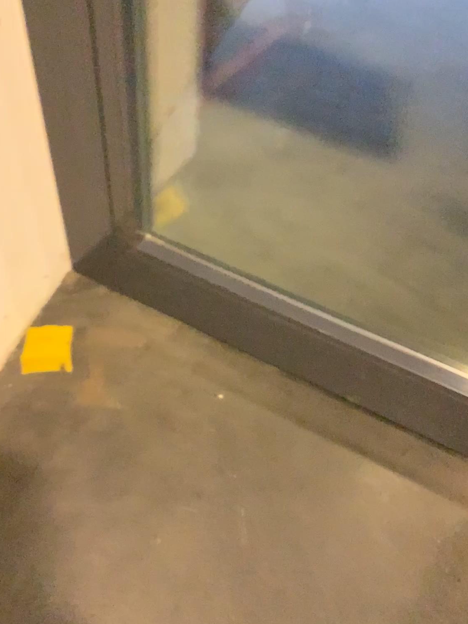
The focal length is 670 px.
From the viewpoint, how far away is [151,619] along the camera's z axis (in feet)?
3.87

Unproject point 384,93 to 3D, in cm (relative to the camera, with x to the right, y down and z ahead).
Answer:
(49, -71, 218)

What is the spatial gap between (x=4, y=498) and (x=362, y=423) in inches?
29.3

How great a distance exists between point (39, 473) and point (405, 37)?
196 centimetres

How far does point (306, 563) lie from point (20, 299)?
80cm

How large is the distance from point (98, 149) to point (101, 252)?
1.06 ft

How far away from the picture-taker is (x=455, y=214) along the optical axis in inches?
73.6

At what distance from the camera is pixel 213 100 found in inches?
82.3

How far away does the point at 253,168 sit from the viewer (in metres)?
1.93

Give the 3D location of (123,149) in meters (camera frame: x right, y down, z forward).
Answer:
(-0.21, -0.30, 1.24)

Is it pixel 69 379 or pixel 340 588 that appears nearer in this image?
pixel 340 588

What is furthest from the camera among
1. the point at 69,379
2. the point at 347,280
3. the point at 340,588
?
the point at 347,280

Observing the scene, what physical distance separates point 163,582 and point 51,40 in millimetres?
973

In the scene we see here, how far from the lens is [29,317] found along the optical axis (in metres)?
1.51

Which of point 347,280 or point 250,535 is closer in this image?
point 250,535

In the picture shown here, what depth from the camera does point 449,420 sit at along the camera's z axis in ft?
4.48

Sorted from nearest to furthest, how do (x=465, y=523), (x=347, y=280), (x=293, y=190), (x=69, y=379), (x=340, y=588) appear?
(x=340, y=588), (x=465, y=523), (x=69, y=379), (x=347, y=280), (x=293, y=190)

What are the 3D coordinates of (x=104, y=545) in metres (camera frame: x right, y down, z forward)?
(-0.24, 0.43, 1.25)

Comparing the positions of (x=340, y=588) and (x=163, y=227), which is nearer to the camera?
(x=340, y=588)

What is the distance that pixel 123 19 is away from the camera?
3.39 feet

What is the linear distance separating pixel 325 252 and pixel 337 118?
564 millimetres

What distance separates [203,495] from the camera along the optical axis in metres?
1.32

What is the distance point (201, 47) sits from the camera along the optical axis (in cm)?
182
